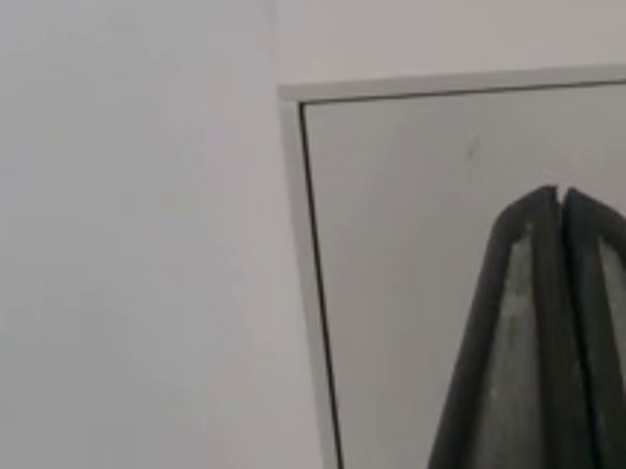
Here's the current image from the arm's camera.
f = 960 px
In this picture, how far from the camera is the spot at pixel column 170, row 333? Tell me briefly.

The spot at pixel column 170, row 333 sits 85.4 centimeters from the camera.

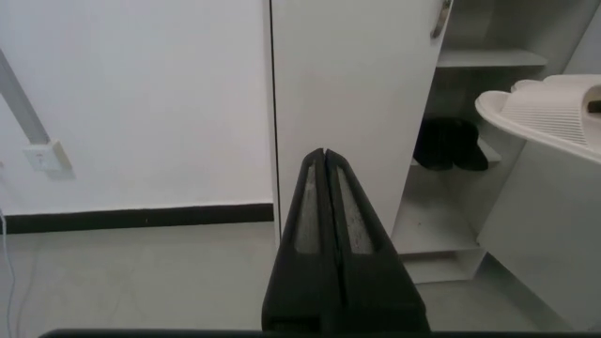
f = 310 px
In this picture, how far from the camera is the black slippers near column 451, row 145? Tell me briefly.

The black slippers near column 451, row 145 sits 64.3 centimeters from the camera.

